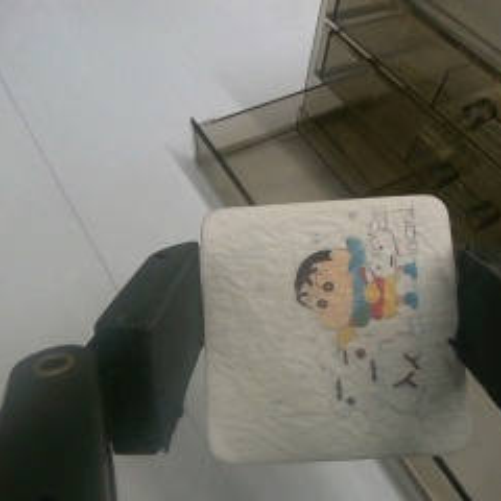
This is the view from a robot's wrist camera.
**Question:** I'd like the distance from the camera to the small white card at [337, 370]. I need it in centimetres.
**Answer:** 8 cm.

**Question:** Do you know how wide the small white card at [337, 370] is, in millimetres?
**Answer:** 48 mm.

